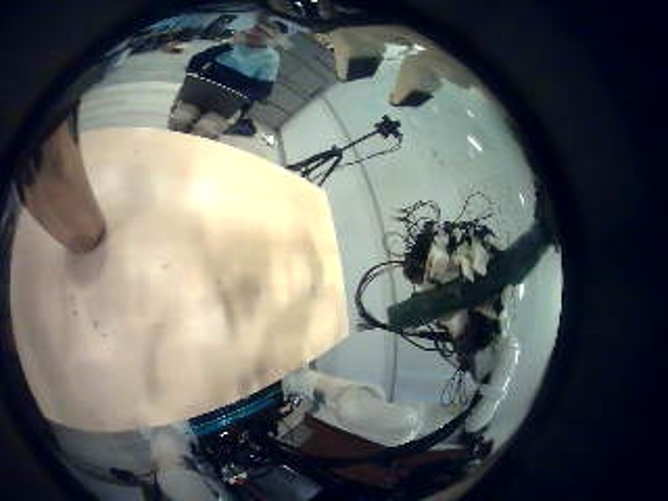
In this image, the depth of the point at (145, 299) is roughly 9.7 inches.
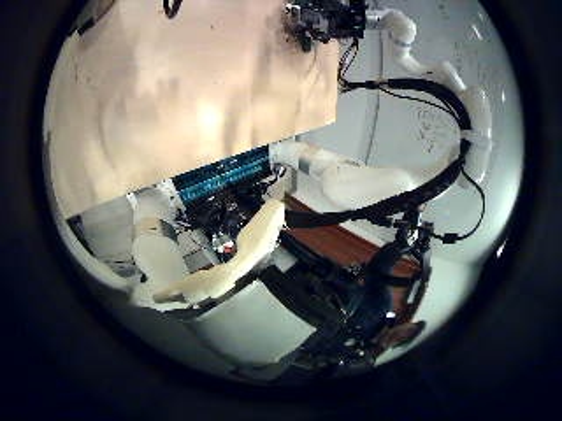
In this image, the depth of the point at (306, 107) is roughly 19.8 inches.
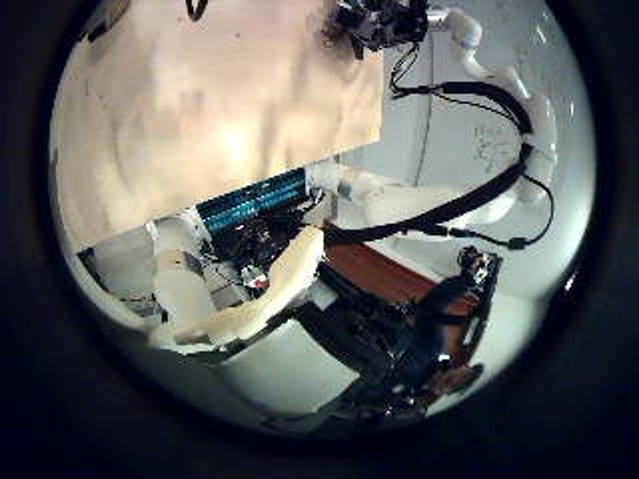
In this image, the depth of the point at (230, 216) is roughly 13.3 inches.
